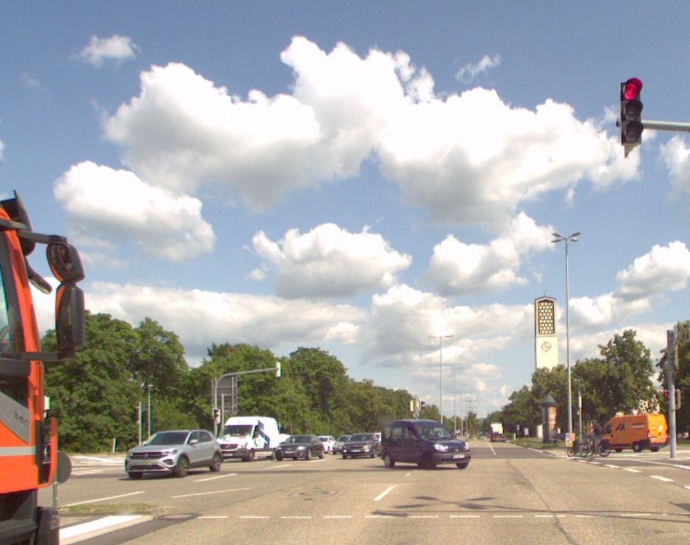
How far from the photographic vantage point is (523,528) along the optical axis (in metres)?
8.29

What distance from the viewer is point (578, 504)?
10.5m

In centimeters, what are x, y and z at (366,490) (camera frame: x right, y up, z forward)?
(44, -486, 1387)

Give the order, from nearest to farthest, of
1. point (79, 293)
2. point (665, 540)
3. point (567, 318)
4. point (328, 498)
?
point (79, 293) < point (665, 540) < point (328, 498) < point (567, 318)

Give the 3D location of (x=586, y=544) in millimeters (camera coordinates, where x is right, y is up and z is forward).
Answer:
(2961, -3253, 6939)

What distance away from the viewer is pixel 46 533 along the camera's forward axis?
3870 millimetres

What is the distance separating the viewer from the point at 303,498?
1254 centimetres

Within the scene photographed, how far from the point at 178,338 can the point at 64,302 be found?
210 ft

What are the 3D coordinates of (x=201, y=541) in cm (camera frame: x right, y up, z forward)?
(-192, -349, 821)

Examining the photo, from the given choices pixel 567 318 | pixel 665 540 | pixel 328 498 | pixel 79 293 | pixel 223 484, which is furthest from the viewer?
pixel 567 318

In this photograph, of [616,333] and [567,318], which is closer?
[567,318]

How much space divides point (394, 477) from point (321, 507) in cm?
657

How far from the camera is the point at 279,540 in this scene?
7994 mm

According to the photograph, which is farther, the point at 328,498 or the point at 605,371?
the point at 605,371

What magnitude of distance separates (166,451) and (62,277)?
17.7m

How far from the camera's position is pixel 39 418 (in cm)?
417

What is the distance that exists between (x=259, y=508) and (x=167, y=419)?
49.2m

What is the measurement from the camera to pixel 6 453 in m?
3.91

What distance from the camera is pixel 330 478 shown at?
58.9ft

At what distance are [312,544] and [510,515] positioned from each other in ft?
11.6

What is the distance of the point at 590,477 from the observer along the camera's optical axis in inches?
592

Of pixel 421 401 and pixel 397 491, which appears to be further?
pixel 421 401

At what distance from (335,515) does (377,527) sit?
1.48 meters
